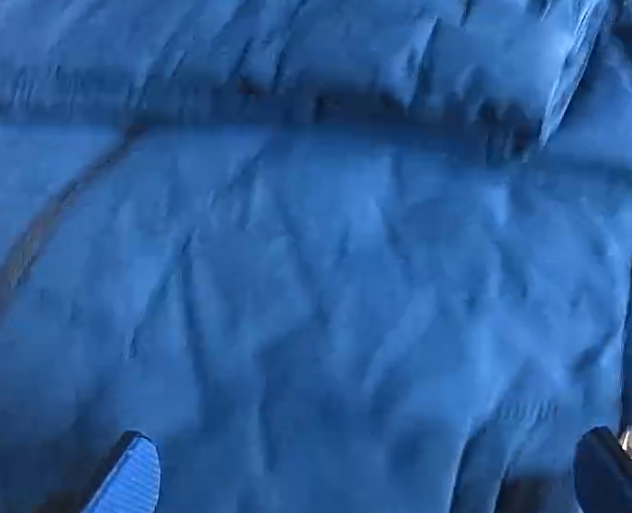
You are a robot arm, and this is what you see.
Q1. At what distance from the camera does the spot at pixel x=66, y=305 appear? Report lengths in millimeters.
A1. 167 millimeters

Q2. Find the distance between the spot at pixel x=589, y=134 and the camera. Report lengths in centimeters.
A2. 18.0 centimeters

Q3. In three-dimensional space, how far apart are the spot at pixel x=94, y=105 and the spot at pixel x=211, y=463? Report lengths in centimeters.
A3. 18.3 centimeters

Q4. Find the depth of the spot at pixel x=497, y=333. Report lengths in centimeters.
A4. 14.3 centimeters

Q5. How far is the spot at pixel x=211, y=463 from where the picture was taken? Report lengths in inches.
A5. 5.0 inches

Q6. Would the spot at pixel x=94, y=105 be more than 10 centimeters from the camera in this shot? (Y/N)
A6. Y

